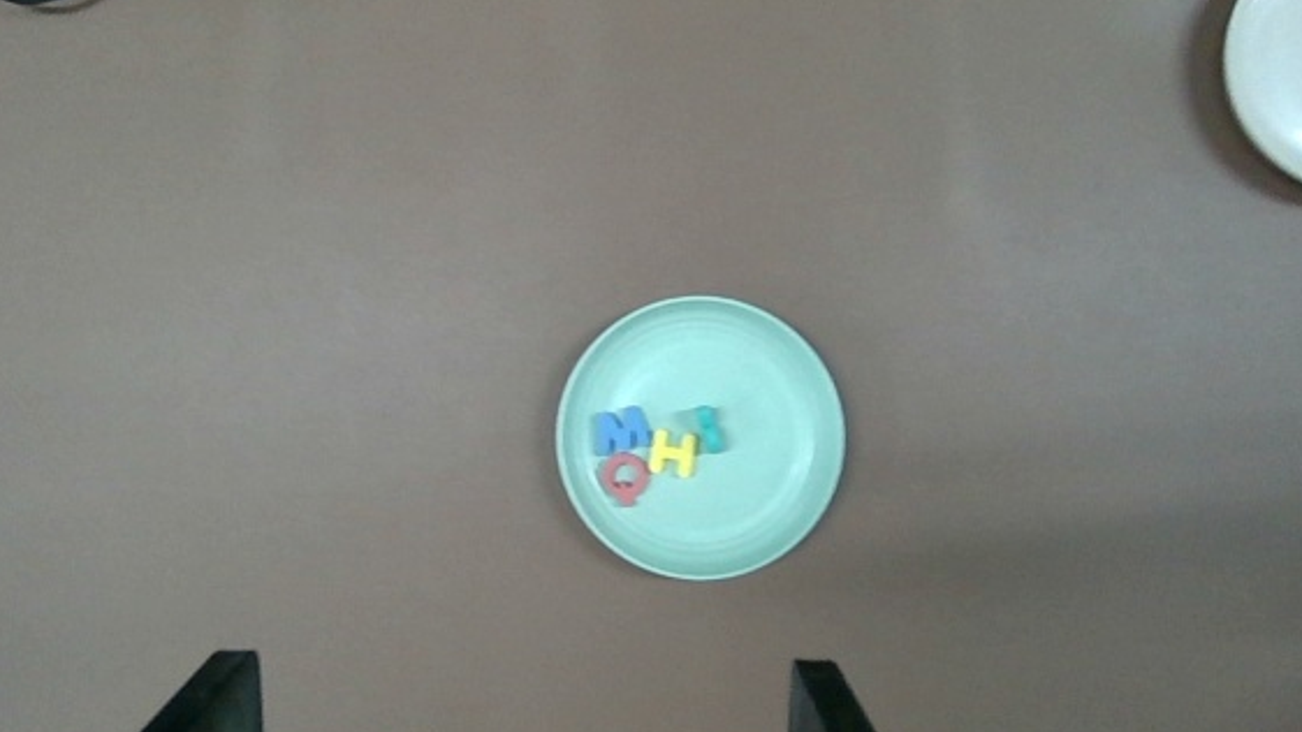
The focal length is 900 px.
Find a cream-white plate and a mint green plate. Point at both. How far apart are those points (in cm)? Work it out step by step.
Cream-white plate: pixel (1275, 19), depth ≈ 64.0 cm
Mint green plate: pixel (677, 355), depth ≈ 65.5 cm
Gap across the image ≈ 49.2 cm
Depth gap = 65.5 - 64.0 = 1.5 cm
Total distance = sqrt(gap across the image^2 + depth gap^2) = sqrt(49.2^2 + 1.5^2) = 49.2 cm
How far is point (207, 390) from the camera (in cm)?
67.8
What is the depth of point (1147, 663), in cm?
63.7
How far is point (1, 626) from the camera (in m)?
0.677
